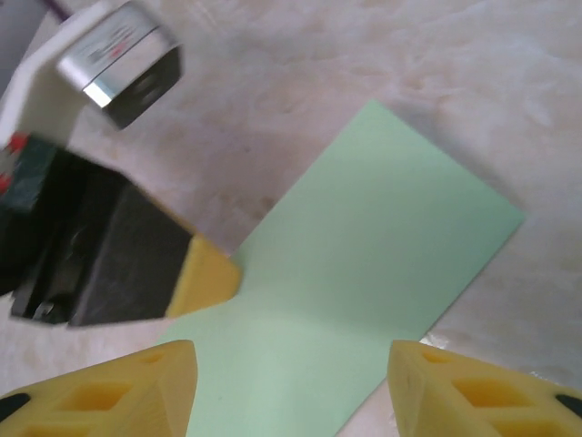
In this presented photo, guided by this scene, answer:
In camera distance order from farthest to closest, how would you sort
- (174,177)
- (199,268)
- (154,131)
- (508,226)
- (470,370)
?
1. (154,131)
2. (174,177)
3. (508,226)
4. (199,268)
5. (470,370)

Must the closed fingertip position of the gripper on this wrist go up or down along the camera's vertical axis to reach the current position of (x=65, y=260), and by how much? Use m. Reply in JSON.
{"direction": "up", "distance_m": 0.022}

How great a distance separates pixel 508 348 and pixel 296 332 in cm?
9.9

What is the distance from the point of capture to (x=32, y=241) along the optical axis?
4.23 inches

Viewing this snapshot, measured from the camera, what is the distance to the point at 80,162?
0.113m

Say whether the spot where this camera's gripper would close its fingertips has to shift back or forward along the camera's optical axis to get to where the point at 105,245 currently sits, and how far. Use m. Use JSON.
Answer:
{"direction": "forward", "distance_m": 0.029}

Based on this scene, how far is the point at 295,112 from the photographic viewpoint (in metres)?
0.248

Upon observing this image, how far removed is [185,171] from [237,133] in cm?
5.1

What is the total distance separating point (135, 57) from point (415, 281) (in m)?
0.154

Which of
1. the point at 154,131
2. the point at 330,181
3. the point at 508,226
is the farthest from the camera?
the point at 154,131

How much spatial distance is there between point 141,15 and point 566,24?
20.9 centimetres

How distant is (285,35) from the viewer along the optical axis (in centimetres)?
27.6

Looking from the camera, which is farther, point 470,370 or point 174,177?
point 174,177

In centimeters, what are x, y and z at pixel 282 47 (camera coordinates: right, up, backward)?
(-0.7, 13.4, -27.3)

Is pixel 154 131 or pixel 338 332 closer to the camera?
pixel 338 332

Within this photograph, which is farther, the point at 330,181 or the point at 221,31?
the point at 221,31

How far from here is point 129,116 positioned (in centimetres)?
14.1

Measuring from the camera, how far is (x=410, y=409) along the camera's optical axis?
7.8 cm

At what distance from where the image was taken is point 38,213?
0.340 feet

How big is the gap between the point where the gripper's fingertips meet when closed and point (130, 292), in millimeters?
69

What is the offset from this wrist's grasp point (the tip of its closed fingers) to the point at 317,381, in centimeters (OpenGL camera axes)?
(1.3, -4.6, -8.9)

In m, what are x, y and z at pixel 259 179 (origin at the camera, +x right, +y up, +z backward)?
(-0.022, 0.029, -0.244)

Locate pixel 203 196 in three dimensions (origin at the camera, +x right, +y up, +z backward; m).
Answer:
(-0.064, 0.019, -0.262)

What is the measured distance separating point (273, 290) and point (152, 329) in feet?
0.336

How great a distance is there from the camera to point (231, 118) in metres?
0.274

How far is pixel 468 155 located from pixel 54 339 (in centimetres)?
32.8

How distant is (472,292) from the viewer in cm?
16.8
